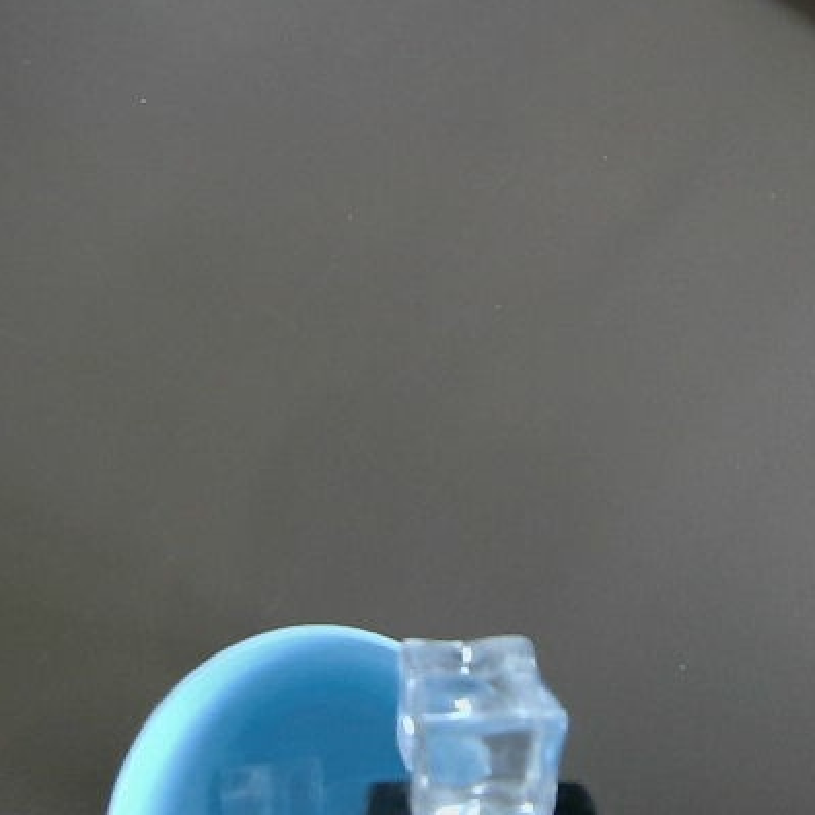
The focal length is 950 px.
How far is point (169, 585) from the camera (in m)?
0.269
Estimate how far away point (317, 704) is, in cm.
22.9
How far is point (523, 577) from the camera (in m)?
0.274
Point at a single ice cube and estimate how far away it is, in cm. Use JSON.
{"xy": [482, 725], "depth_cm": 13.9}
